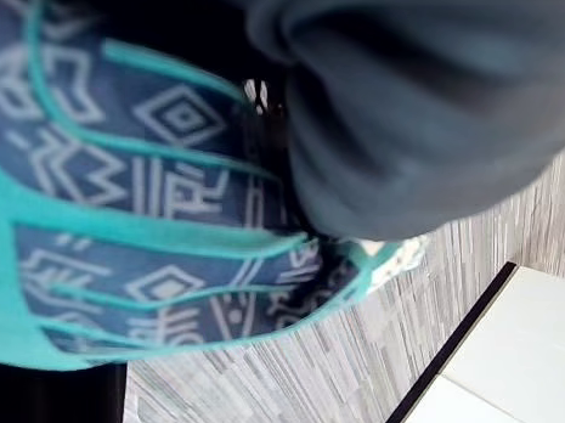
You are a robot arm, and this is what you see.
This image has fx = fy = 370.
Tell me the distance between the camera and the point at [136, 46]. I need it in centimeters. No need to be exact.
6
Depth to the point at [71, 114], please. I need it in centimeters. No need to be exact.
6
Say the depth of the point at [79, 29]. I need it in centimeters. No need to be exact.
6
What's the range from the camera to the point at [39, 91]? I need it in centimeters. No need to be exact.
6
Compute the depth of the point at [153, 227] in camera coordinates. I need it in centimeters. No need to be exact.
7
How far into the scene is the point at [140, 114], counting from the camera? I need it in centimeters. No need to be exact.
7
